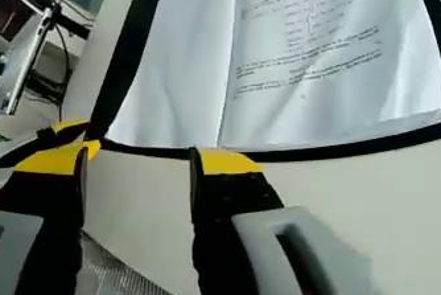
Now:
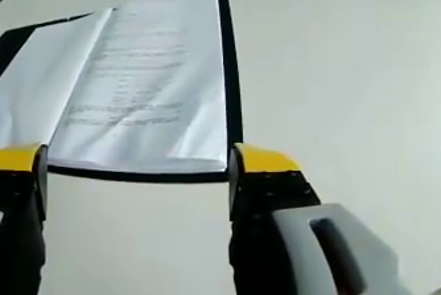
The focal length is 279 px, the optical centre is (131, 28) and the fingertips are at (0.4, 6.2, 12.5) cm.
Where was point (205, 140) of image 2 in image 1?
[423, 83]
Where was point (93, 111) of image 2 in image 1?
[265, 68]
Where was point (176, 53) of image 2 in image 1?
out of view
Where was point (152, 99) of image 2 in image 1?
[337, 31]
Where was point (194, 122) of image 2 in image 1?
[403, 55]
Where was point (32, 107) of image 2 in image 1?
[189, 80]
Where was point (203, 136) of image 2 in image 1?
[420, 79]
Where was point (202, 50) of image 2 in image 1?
out of view
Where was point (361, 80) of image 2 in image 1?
out of view
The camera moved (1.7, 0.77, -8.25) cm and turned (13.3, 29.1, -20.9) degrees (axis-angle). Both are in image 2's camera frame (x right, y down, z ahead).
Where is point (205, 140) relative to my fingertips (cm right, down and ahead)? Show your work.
In image 1: (423, 83)
Lens distortion: too large to triangulate
Estimated depth ≈ 22.2 cm
Right of the camera ≈ 6.4 cm
Down from the camera ≈ 9.7 cm
From the fingertips = (right, down, depth) - fingertips = (6.4, 9.7, 22.2) - (0.4, 6.2, 12.5) = (6.0, 3.5, 9.7) cm
Is that point where the fingertips would close? no
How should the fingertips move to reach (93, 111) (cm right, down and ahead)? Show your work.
In image 1: (265, 68)
Lens distortion: noticeable, but triangulation still works here
Without the rotation = (265, 68) rotated by (-13.3, -29.1, 20.9) degrees = (86, 151)
Parallax in y = 151 - 111 = 40 px
Pixels from centre = 151 - 28 = 123 px
Depth = (focal length * move down - pixels from centre * move ahead) / parallax = (279 * 0.77 - 123 * (-8.25)) / 40 = (214.83 - (-1014.75)) / 40 = 1229.58 / 40 = 30.7 cm
Right of the camera ≈ -4.4 cm
Down from the camera ≈ 9.6 cm
From the fingertips = (right, down, depth) - fingertips = (-4.4, 9.6, 30.7) - (0.4, 6.2, 12.5) = (-4.8, 3.4, 18.2) cm
Is that point where the fingertips would close? no
